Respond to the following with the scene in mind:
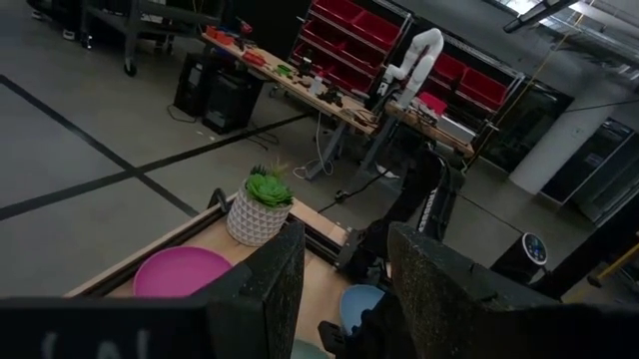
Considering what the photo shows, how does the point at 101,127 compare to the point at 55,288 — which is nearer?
the point at 55,288

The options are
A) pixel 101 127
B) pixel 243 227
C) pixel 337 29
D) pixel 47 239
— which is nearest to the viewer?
pixel 243 227

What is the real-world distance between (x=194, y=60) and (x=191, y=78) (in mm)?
173

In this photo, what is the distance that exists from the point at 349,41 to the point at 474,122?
194.0 cm

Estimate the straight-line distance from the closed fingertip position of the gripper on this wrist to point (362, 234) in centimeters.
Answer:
73.1

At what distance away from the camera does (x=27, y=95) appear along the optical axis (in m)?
2.311

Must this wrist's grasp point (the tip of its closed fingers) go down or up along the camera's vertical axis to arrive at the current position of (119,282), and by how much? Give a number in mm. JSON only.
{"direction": "down", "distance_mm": 156}

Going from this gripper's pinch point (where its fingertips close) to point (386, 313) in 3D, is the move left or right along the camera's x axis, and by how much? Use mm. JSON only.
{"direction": "right", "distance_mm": 97}

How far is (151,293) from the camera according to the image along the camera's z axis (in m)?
0.574

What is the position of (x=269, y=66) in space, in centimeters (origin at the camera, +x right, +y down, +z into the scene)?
(-50.5, -112.1, 310.6)

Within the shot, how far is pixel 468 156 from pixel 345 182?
128.7 cm

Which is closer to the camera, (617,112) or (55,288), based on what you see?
(55,288)

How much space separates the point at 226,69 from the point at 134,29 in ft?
3.601

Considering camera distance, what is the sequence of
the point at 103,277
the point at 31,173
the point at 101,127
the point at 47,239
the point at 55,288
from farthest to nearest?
the point at 101,127, the point at 31,173, the point at 47,239, the point at 55,288, the point at 103,277

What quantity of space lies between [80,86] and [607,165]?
6.869 m

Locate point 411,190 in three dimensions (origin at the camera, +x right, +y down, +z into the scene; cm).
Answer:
(19.8, 1.8, 70.9)

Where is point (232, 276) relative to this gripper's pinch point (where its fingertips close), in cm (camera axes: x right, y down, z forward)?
(-2.9, 0.1, -4.1)

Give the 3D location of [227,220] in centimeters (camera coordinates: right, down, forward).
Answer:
(-23.6, 9.6, 80.7)

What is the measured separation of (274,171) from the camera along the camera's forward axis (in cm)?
80.0

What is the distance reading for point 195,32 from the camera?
3859 millimetres

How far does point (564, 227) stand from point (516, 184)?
0.959 metres

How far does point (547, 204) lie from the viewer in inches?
210.17

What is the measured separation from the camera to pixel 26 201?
1.608 metres

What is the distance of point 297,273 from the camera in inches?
3.50

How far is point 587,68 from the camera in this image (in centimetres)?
461.5

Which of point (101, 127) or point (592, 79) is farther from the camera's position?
point (592, 79)

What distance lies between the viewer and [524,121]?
5.145 metres
